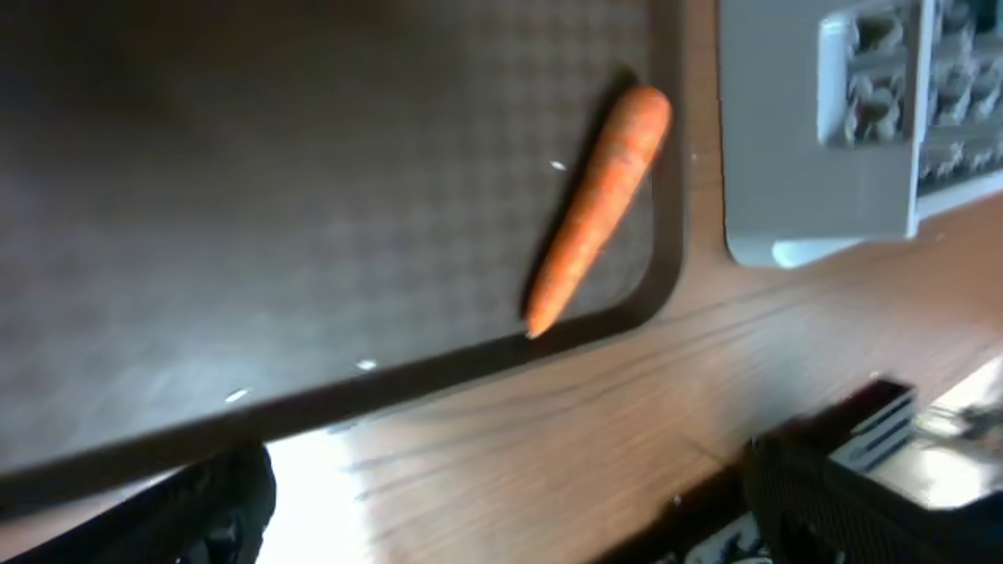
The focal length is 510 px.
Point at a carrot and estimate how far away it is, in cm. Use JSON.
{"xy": [635, 127], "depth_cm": 23.4}
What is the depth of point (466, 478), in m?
0.255
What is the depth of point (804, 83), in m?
0.257
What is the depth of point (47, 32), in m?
0.156
